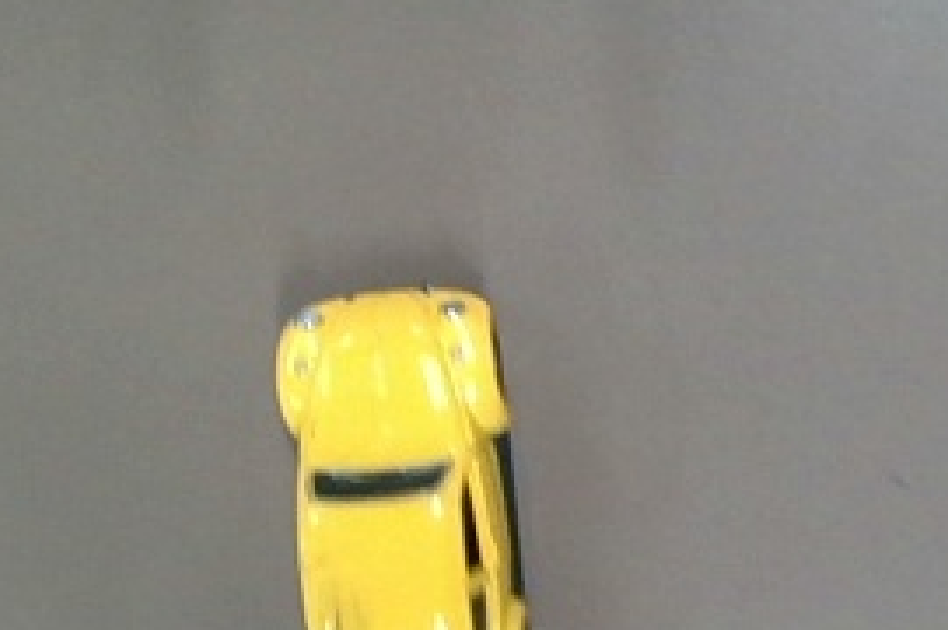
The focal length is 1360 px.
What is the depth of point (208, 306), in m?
0.299
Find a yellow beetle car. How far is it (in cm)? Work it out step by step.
Location: (393, 379)
Opposite edges: (297, 555), (516, 528)
Apparent size = √((516 - 297)² + (555 - 528)²) = 221 px
Actual size ≈ 4.8 cm
Depth = focal length · actual size / apparent size = 1360 · 4.8 / 221 = 29.5 cm
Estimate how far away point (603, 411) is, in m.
0.298
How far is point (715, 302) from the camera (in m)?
0.295
